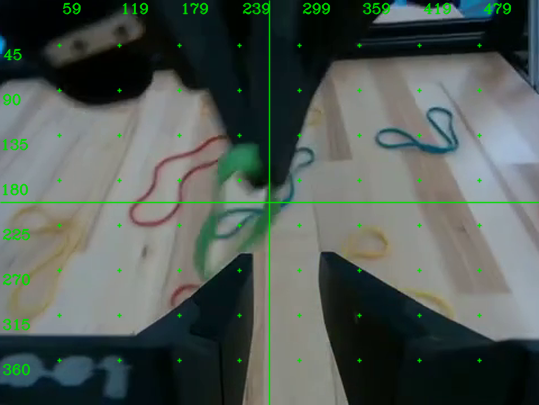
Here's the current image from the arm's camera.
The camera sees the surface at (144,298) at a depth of 11 inches.
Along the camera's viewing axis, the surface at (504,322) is 10 inches out.
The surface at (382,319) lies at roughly 3 inches from the camera.
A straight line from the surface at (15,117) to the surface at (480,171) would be 22 inches long.
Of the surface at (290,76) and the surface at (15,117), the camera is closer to the surface at (290,76).
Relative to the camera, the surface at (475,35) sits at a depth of 20 inches.
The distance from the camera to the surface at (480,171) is 14 inches.
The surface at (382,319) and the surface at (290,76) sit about 3 inches from each other.
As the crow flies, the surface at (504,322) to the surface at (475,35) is 17 inches.
